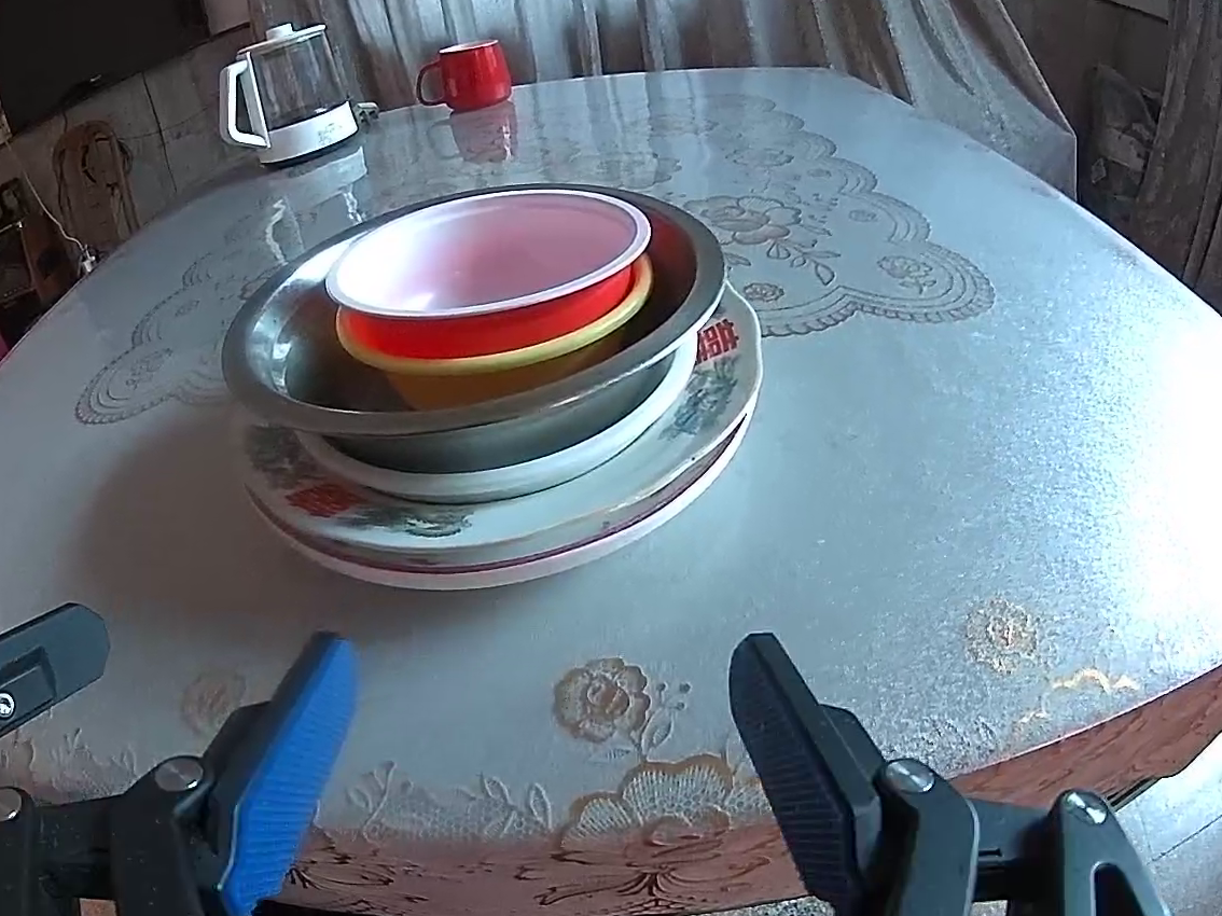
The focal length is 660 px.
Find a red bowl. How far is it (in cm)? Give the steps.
Location: (475, 335)
Opposite edges: (352, 339), (622, 300)
Apparent size = √((622 - 352)² + (339 - 300)²) = 273 px
Actual size ≈ 8.8 cm
Depth = focal length × actual size / apparent size = 660 × 8.8 / 273 = 21.3 cm
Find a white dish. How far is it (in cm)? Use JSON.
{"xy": [546, 471], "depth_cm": 18.8}
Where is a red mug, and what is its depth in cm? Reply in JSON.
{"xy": [475, 72], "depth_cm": 74.7}
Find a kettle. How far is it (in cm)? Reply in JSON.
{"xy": [289, 82], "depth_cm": 68.1}
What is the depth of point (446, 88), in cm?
77.5
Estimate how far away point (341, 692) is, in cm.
10.5
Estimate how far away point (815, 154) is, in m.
0.495
